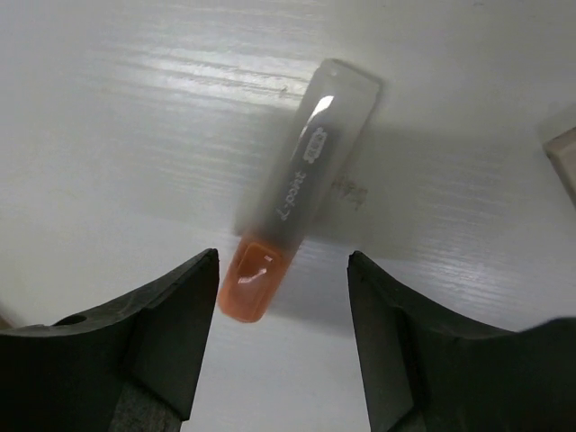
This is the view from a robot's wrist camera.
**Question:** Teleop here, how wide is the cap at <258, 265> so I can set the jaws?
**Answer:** approximately 2.2 centimetres

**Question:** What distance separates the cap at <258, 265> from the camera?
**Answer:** approximately 14.8 centimetres

